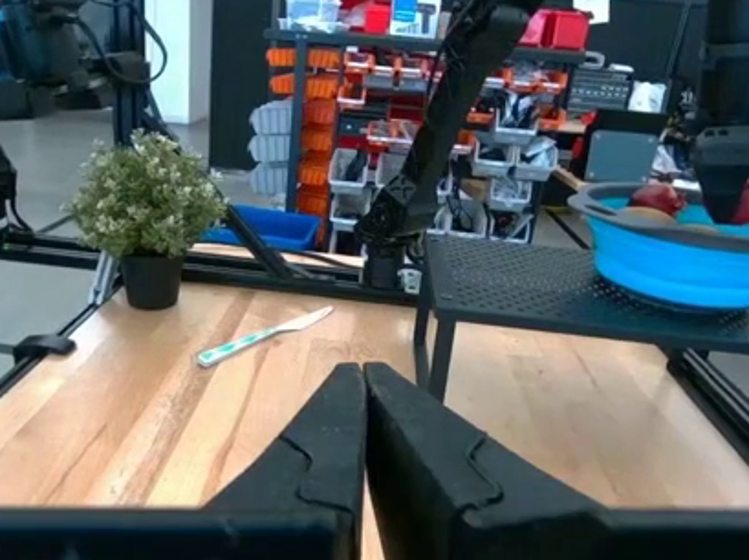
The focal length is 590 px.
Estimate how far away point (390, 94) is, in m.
2.48
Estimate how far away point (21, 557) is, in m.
0.04
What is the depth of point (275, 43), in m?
2.79
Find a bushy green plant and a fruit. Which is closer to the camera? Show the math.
Bushy green plant: at (145, 205), depth ~ 66.7 cm
Fruit: at (658, 198), depth ~ 58.4 cm
Compare the depths: 58.4 < 66.7
Answer: fruit
